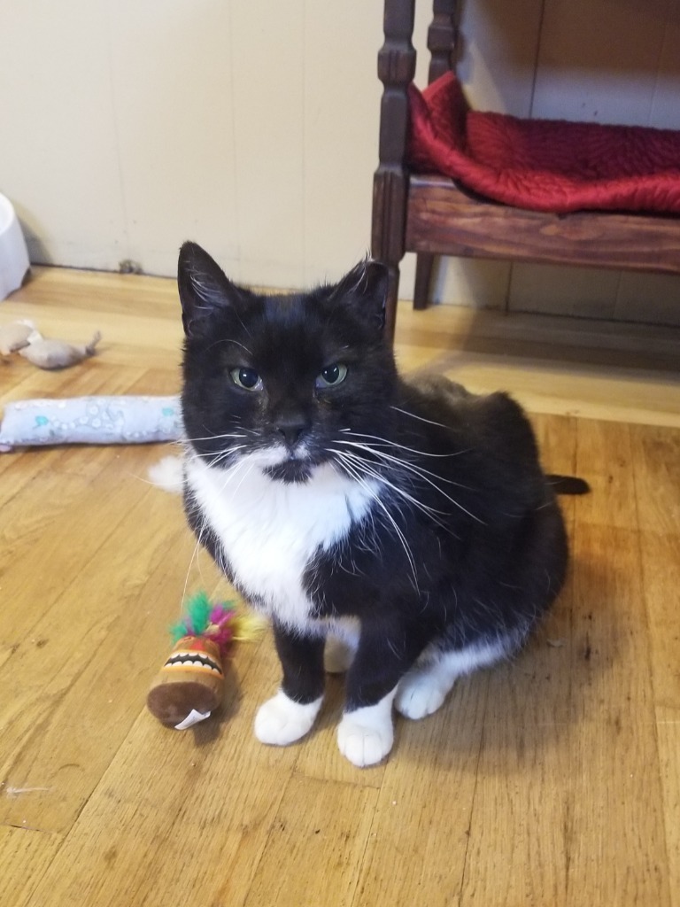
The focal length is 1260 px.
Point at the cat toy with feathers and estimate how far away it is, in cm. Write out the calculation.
Pixel: (197, 662)
Opposite edges: (166, 724), (228, 601)
Apparent size = √((228 - 166)² + (724 - 601)²) = 138 px
Real size ≈ 9.3 cm
Distance from the camera = focal length × real size / apparent size = 1260 × 9.3 / 138 = 84.9 cm
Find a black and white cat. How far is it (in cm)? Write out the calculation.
Pixel: (356, 500)
Opposite edges: (189, 243), (454, 678)
Apparent size = √((454 - 189)² + (678 - 243)²) = 509 px
Real size ≈ 31.3 cm
Distance from the camera = focal length × real size / apparent size = 1260 × 31.3 / 509 = 77.5 cm
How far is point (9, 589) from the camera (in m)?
0.969
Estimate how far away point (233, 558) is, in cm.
78.6
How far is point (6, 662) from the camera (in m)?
0.898
